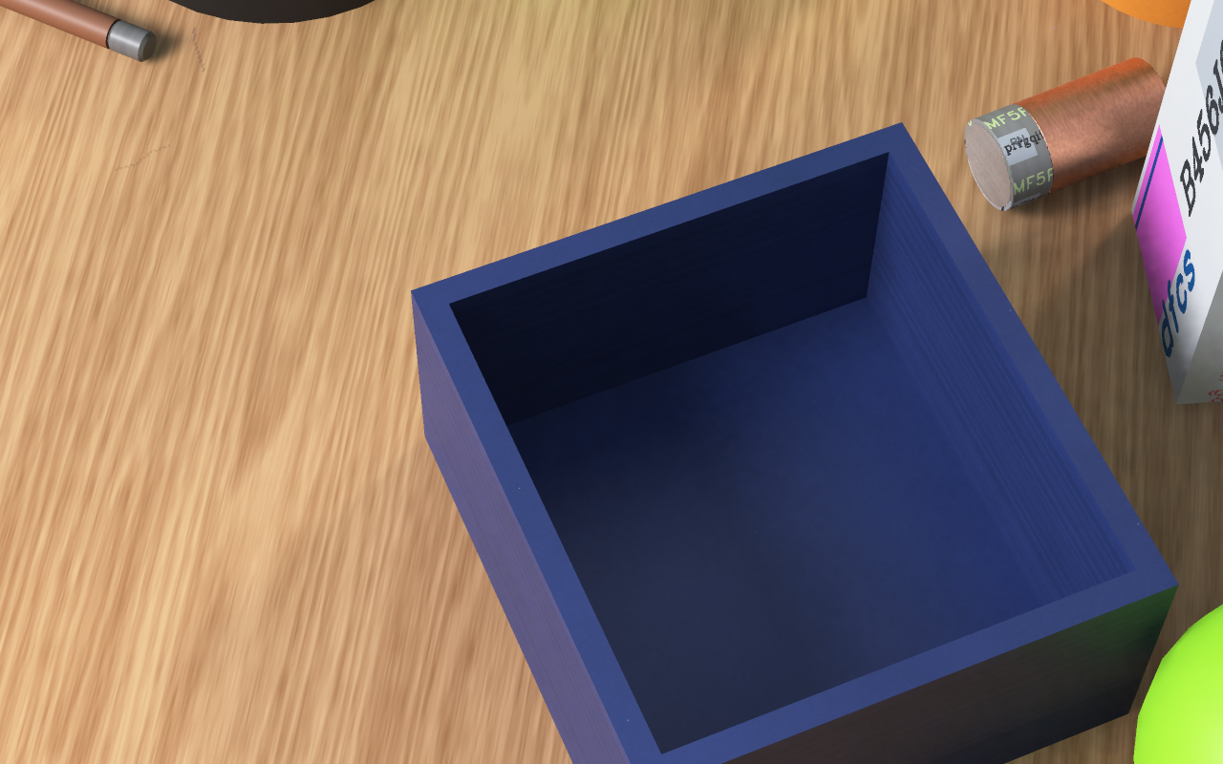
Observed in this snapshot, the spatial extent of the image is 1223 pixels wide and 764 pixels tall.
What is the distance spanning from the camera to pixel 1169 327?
714 mm

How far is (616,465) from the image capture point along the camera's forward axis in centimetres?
69.9

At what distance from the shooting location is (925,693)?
1.976 ft

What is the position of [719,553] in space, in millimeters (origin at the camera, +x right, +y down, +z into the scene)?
(27, 42, 686)

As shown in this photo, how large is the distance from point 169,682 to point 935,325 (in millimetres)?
206

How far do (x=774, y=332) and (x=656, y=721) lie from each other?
11.5cm

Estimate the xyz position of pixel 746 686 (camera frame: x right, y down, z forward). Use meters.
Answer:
(0.032, 0.073, 0.667)

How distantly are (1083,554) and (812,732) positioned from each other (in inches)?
3.46

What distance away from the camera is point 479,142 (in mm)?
756

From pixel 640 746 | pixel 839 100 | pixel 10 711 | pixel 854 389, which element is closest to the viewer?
pixel 640 746

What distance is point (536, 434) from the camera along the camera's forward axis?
70.4 cm

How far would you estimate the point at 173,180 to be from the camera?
29.47 inches

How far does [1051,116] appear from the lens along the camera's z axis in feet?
2.394

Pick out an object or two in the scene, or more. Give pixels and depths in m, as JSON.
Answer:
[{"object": "battery", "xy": [1064, 134], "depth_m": 0.729}]

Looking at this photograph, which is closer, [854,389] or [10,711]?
[10,711]

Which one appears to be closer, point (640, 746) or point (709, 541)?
point (640, 746)

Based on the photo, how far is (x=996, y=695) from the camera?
24.44 inches

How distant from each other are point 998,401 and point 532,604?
4.78 inches
